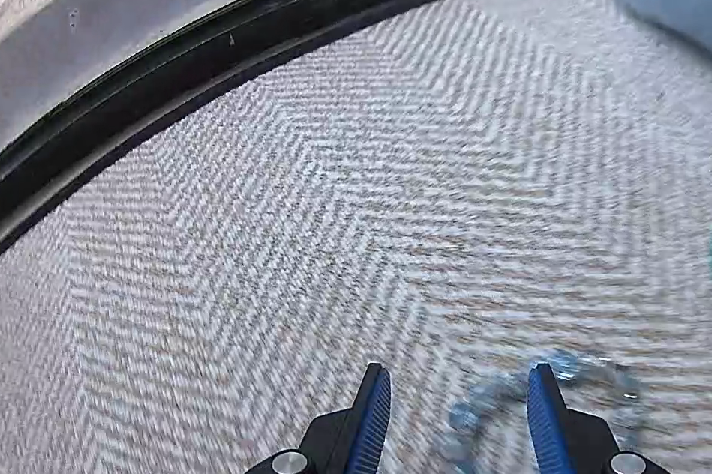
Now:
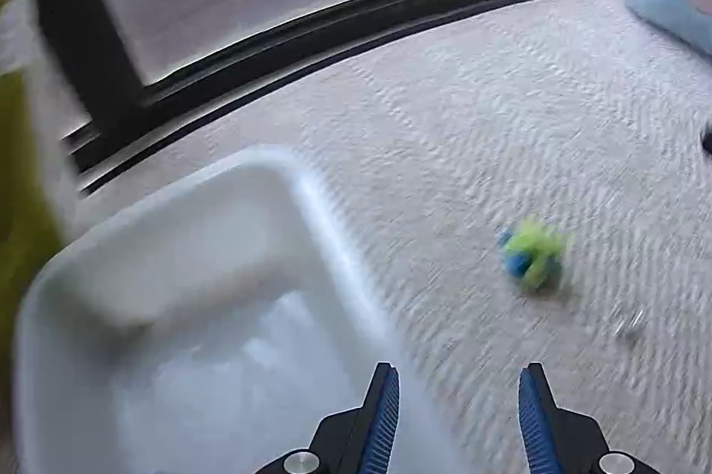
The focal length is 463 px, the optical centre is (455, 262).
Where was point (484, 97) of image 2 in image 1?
[332, 213]
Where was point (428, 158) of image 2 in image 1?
[213, 376]
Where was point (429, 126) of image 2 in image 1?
[226, 292]
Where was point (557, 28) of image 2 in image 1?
[493, 41]
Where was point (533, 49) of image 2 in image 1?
[443, 90]
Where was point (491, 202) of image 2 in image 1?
out of view
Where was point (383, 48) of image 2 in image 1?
[204, 110]
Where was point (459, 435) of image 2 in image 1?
out of view
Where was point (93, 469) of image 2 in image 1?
out of view
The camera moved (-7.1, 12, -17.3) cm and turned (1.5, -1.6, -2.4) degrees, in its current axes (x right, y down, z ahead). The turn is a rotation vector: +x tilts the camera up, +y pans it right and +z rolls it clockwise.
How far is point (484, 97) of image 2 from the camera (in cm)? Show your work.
Same point in image 1: (332, 213)
Lens distortion: too large to triangulate
Estimated depth ≈ 36.9 cm
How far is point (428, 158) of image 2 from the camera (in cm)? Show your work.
Same point in image 1: (213, 376)
Lens distortion: too large to triangulate
Estimated depth ≈ 33.1 cm
